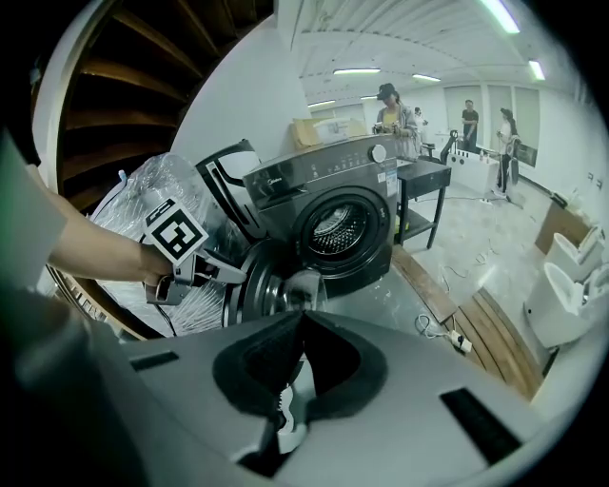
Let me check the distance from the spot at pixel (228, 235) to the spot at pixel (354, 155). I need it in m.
approx 0.663 m
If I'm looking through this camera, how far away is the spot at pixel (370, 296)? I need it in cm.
The depth is 83.0 cm.
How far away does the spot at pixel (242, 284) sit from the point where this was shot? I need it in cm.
26.9 cm from the camera.
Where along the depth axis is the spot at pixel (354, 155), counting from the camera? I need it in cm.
Close to 43.7 cm.
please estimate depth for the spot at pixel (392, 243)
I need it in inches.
The depth is 28.8 in.
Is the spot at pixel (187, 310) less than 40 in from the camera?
Yes.
